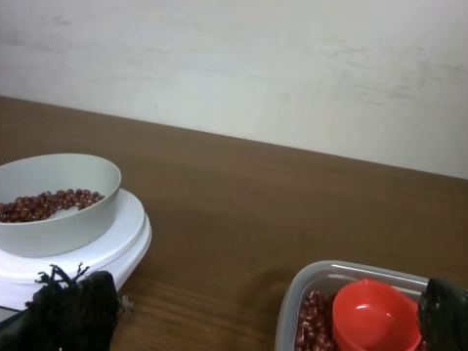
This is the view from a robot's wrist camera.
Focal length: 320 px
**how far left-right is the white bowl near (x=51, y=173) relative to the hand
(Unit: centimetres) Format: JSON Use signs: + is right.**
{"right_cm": -23.5}

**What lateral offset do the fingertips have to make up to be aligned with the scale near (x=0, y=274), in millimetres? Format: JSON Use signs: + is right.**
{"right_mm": -224}

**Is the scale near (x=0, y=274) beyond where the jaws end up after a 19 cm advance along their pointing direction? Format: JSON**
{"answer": false}

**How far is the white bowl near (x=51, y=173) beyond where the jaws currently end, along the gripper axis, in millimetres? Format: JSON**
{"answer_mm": 229}

